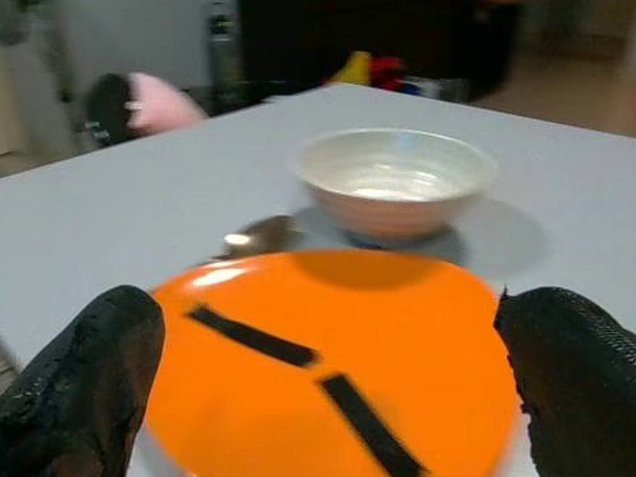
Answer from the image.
**Question:** please estimate depth for pixel (104, 337)
Report lengths in mm.
**Answer:** It's about 76 mm away.

**Question:** How far is pixel (489, 255) away from pixel (104, 337)? Report lengths in mm.
**Answer:** I get 369 mm.

**Question:** What's the camera's distance to pixel (571, 414)? Report lengths in mm.
**Answer:** The depth is 78 mm.

**Question:** Please identify which of pixel (148, 369) and pixel (489, 255) is nearest the camera.
**Answer:** Pixel (148, 369) is closer to the camera.

**Question:** Which one's further back, pixel (136, 127) or pixel (626, 358)?
**Answer:** Pixel (136, 127) is deeper.

